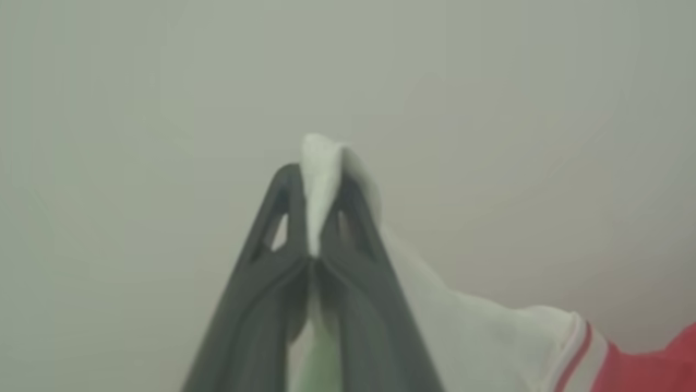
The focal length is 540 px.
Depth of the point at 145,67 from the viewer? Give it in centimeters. I'd estimate 29.1 cm.
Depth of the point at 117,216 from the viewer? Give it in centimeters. I'd estimate 30.2 cm.
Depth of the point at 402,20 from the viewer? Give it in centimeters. I'd estimate 31.6 cm.
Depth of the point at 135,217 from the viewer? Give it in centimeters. I'd estimate 30.4 cm.
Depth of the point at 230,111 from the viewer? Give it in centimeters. I'd estimate 30.3 cm.
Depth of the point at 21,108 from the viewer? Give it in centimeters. I'd estimate 28.2 cm.
